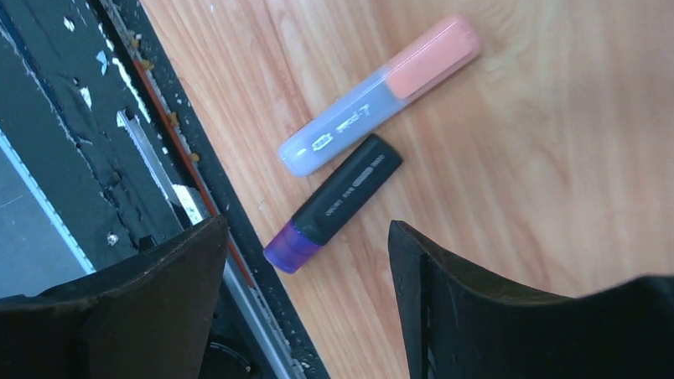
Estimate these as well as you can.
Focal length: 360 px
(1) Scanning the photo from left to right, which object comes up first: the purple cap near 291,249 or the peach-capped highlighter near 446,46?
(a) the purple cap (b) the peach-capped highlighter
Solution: a
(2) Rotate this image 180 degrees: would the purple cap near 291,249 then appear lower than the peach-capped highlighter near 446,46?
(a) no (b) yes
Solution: a
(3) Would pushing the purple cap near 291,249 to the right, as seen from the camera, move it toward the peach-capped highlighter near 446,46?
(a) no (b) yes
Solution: b
